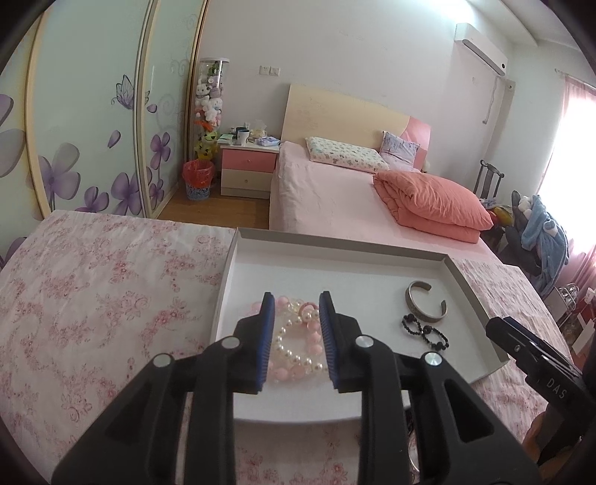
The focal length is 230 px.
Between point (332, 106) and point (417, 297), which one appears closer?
point (417, 297)

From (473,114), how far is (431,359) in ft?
10.286

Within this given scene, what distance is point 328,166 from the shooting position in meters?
1.612

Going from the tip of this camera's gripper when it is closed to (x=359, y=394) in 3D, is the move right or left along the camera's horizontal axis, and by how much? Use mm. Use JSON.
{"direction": "right", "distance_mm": 55}

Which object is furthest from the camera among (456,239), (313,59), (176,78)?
(313,59)

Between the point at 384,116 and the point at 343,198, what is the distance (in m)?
1.261

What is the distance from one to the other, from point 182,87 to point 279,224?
149.8 centimetres

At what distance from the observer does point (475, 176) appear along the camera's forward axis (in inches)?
91.09

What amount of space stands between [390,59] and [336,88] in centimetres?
65.7

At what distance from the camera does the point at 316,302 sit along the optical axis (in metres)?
0.242

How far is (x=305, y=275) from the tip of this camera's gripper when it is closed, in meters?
0.142

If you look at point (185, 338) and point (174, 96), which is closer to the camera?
point (185, 338)

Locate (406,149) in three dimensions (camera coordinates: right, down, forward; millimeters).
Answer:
(1053, -902, 1888)

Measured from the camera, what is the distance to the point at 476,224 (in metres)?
1.057

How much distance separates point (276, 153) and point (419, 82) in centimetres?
166.7

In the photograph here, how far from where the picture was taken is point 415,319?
0.235 meters

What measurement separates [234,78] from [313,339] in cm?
212.9

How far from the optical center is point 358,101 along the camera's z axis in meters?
1.736

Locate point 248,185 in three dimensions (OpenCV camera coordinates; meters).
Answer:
(-0.404, -0.483, 1.846)

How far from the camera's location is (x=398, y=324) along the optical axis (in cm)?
23.4

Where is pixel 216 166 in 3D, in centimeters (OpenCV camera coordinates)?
(-69.8, -67.0, 183.6)

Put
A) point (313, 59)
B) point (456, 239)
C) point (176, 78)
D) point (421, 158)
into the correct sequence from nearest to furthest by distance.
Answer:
1. point (456, 239)
2. point (176, 78)
3. point (313, 59)
4. point (421, 158)

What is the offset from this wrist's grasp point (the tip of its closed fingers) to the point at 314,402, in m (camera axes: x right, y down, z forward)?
(0.015, 0.094, 0.023)

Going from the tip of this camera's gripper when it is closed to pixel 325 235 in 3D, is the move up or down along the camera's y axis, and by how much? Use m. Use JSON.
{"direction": "up", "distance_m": 0.068}

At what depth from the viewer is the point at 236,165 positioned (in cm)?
173.6

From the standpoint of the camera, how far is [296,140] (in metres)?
1.909
